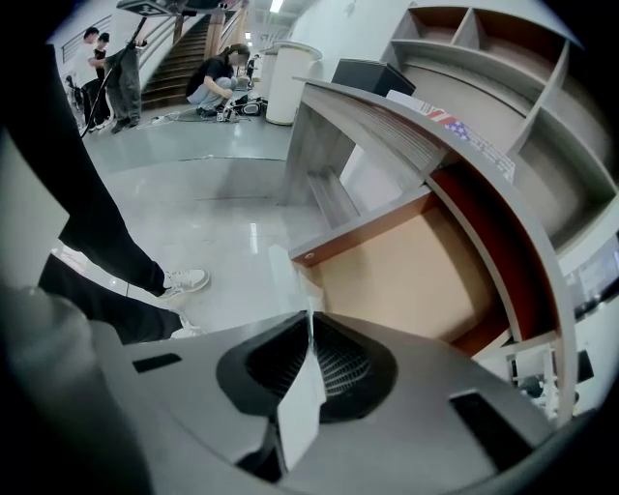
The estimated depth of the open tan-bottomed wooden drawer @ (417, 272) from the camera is 16.4 cm.
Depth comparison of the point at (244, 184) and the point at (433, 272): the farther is the point at (244, 184).
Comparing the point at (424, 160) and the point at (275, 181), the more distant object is the point at (275, 181).
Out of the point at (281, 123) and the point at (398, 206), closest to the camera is the point at (398, 206).
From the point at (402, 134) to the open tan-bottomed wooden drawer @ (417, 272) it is 18.4 cm.
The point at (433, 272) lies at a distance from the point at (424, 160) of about 14.0 cm.
